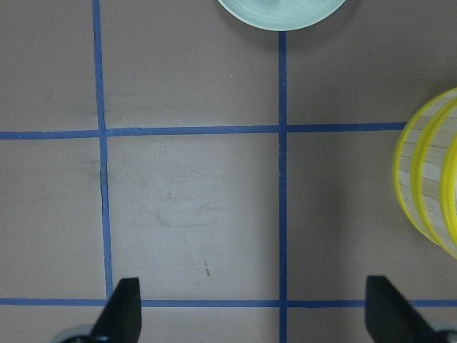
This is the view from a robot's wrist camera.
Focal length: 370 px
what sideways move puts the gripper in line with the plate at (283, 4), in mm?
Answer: right 66
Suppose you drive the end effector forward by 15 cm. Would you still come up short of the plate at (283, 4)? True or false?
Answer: True
